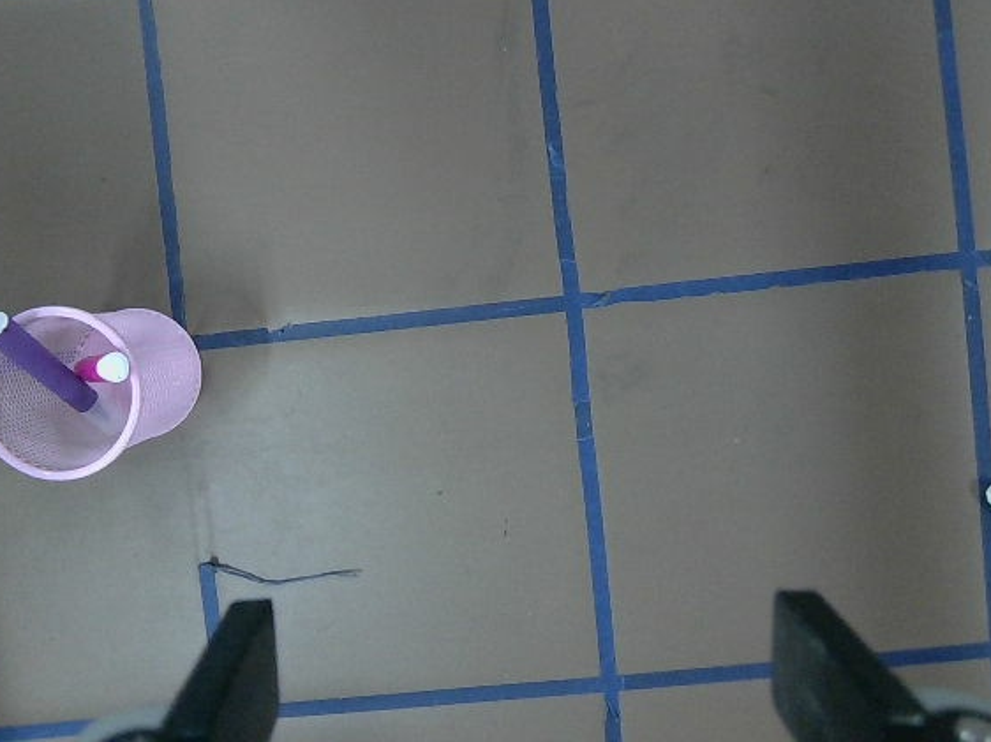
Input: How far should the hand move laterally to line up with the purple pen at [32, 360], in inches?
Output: left: 9.1 in
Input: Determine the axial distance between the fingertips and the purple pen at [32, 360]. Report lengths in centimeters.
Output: 25.9 cm
